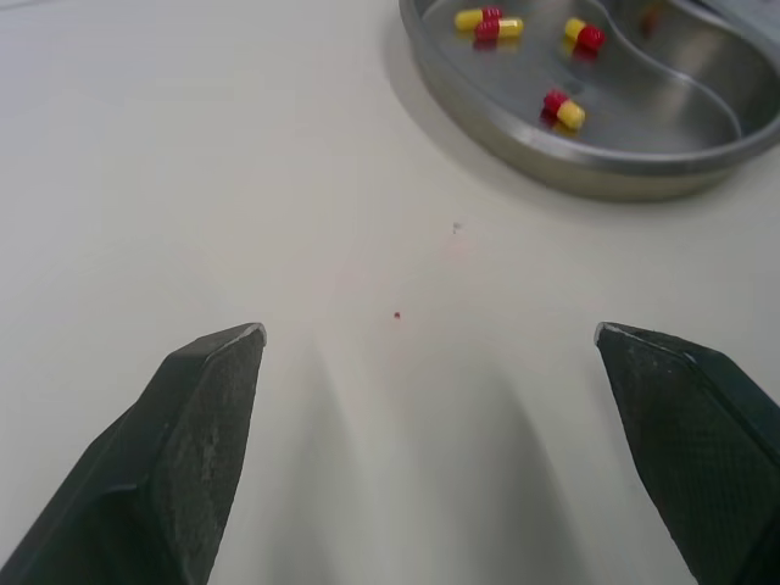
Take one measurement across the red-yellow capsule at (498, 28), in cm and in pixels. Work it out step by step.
Actual size ≈ 2.3 cm
Edges: (474, 31), (523, 27)
Size in pixels = √((523 − 474)² + (31 − 27)²) = 49 px
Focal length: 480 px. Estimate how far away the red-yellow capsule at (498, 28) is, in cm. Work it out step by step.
Distance = focal length × actual size / size in pixels = 480 × 2.3 / 49 = 22.5 cm
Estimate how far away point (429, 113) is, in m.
0.194
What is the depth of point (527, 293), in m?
0.148
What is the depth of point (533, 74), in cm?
20.8
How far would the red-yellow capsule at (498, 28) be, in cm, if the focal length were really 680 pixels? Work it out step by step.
Distance = focal length × actual size / size in pixels = 680 × 2.3 / 49 = 31.9 cm
